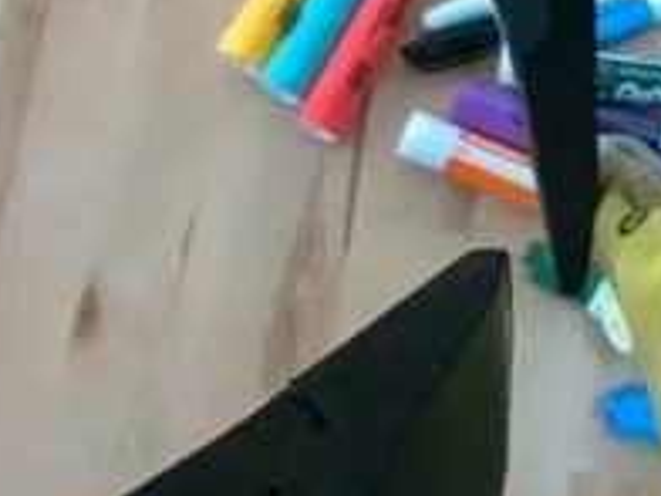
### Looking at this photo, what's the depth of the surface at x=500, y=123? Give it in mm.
Roughly 393 millimetres from the viewpoint.

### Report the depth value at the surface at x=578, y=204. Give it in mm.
Roughly 157 millimetres.

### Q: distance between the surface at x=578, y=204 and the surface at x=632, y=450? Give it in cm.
Looks like 25.1 centimetres.

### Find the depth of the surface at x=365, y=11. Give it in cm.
That's 40.5 centimetres.

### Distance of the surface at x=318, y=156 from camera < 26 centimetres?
Nope.

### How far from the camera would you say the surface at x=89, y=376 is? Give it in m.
I'd say 0.406 metres.

